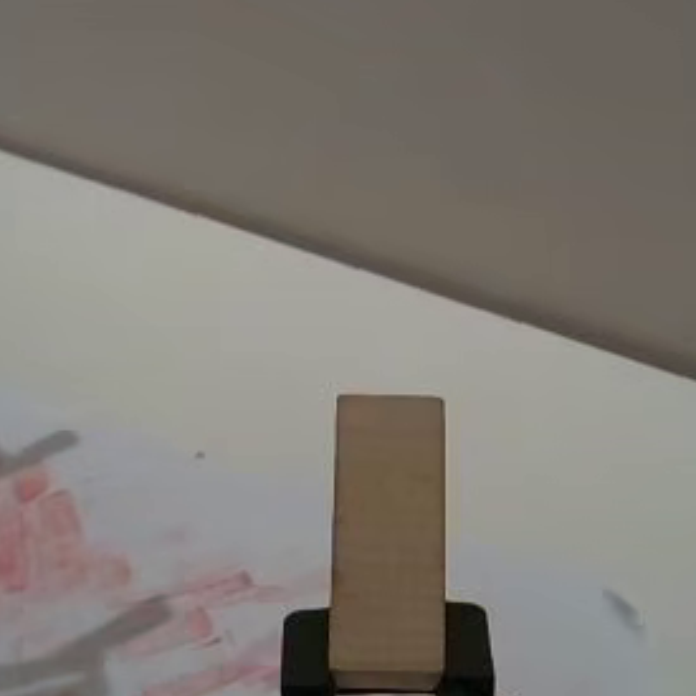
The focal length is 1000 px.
the stamp physical width: 1.8 centimetres
the stamp major axis length: 4.8 centimetres
